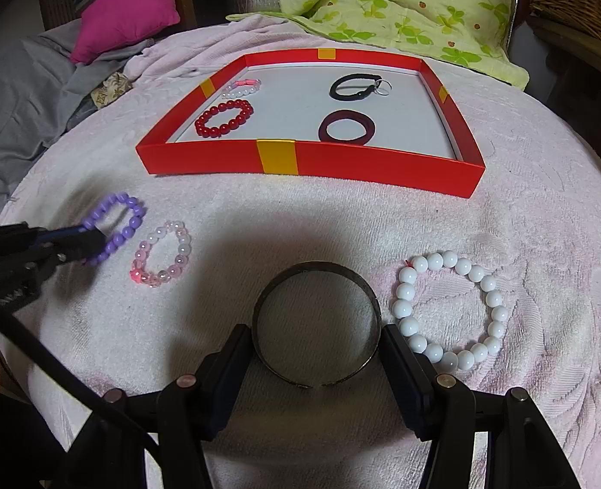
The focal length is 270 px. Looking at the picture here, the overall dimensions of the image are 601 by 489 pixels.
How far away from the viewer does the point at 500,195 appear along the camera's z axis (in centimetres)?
16.3

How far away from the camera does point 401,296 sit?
4.77 inches

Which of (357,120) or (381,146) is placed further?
(357,120)

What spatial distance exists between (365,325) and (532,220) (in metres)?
0.166

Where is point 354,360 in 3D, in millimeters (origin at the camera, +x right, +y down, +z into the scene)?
(24, 51, 108)

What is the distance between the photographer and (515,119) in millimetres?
253

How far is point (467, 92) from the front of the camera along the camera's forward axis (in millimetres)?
292

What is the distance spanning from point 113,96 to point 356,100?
60.2cm

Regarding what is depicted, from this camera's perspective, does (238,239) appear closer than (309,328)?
No

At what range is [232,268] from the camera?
0.142m

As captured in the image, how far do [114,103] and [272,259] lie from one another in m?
0.574

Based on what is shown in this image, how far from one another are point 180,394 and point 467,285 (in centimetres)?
14.3

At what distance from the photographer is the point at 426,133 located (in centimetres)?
20.0

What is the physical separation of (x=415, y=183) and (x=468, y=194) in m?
0.041

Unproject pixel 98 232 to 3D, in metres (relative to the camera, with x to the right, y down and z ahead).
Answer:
(-0.143, -0.011, 0.147)

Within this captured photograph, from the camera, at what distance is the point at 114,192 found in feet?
0.660

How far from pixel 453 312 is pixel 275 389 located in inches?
3.73

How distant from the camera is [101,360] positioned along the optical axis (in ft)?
0.382

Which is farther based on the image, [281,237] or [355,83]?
[355,83]

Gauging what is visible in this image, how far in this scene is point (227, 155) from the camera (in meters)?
0.172

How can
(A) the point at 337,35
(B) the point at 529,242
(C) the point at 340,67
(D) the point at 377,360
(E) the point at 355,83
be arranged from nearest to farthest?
(D) the point at 377,360, (B) the point at 529,242, (E) the point at 355,83, (C) the point at 340,67, (A) the point at 337,35

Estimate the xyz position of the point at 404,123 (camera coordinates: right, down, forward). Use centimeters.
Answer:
(9.3, -11.2, 20.9)

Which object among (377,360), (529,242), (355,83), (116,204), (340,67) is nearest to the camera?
(377,360)
